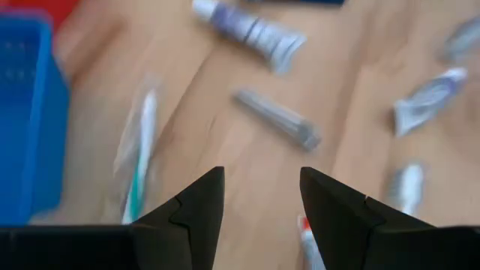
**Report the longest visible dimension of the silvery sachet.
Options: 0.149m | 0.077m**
0.077m

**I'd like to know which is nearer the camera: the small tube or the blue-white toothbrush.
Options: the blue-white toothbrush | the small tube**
the blue-white toothbrush

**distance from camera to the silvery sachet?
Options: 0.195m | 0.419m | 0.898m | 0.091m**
0.195m

